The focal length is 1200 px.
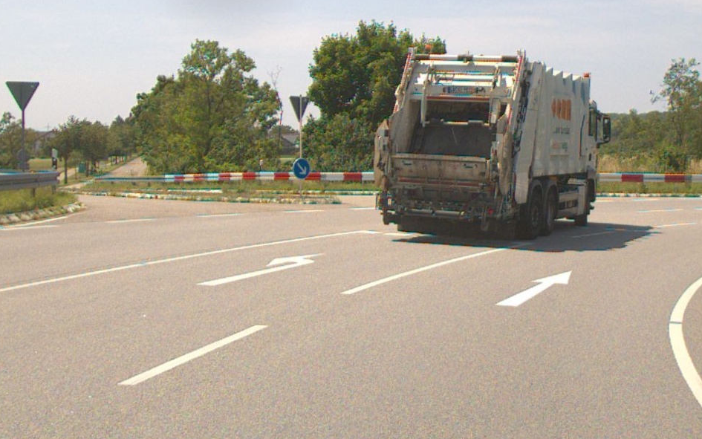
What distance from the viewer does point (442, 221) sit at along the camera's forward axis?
23364 millimetres

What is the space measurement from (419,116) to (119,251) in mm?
7246

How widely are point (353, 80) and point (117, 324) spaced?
60.1 meters

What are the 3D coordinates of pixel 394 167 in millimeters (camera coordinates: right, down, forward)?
(838, -941, 22687)

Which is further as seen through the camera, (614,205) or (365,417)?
(614,205)

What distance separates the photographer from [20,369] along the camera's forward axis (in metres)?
8.91

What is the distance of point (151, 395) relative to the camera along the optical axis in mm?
7963

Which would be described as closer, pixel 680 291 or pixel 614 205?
pixel 680 291

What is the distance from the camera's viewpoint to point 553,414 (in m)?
7.49

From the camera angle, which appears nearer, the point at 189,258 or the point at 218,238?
the point at 189,258

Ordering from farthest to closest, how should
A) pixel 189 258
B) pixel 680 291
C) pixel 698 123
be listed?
pixel 698 123
pixel 189 258
pixel 680 291

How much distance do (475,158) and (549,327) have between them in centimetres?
1066

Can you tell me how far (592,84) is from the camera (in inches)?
1120

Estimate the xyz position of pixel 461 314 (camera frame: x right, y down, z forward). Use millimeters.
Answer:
(1143, 932, 12379)

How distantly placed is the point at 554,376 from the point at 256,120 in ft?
197

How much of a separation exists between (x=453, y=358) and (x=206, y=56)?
68019 millimetres

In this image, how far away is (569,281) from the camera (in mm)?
16025

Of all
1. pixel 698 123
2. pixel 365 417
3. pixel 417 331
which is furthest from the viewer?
pixel 698 123

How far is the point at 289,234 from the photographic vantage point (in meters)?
23.2

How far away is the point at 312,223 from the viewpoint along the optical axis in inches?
1048

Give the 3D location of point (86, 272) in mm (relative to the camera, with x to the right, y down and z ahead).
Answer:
(-3337, 640, 15507)

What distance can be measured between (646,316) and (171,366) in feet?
18.8

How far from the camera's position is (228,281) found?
14907 mm
